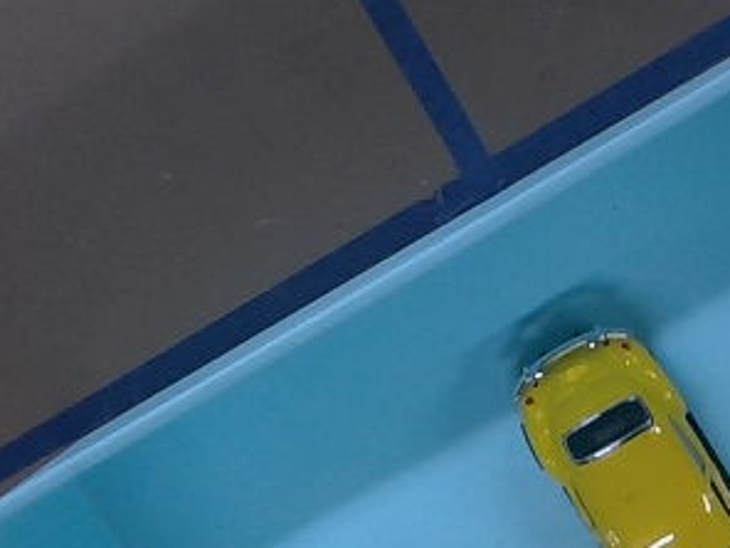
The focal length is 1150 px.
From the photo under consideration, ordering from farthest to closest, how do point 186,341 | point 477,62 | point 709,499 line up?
1. point 186,341
2. point 477,62
3. point 709,499

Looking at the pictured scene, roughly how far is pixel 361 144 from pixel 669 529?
146 mm

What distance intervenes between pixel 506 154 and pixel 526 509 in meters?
0.114

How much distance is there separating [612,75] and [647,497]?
0.125 meters

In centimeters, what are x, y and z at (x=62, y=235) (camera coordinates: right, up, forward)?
(-9.4, 1.2, 36.6)

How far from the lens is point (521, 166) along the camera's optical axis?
347 millimetres

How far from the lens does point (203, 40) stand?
13.80 inches

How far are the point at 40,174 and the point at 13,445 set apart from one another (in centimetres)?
8.9

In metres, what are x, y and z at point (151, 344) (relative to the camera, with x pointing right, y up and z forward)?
(-0.067, -0.022, 0.368)

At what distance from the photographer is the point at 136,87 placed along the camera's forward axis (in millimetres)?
355

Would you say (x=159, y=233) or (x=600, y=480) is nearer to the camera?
(x=600, y=480)

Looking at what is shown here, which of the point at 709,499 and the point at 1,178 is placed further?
the point at 1,178

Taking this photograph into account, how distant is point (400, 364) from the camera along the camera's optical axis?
35.9 centimetres

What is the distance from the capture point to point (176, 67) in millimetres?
353

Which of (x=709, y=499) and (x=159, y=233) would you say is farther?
(x=159, y=233)

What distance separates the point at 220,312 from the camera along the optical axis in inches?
14.32

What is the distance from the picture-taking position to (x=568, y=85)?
342 millimetres

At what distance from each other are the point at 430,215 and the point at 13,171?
130 millimetres

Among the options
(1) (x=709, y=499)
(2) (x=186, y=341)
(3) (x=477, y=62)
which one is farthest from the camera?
(2) (x=186, y=341)

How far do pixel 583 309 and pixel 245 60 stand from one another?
0.128 meters

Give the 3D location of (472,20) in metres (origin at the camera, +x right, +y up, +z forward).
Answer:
(0.032, 0.075, 0.342)

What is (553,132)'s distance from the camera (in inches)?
13.56

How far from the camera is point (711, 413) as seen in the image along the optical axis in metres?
0.355
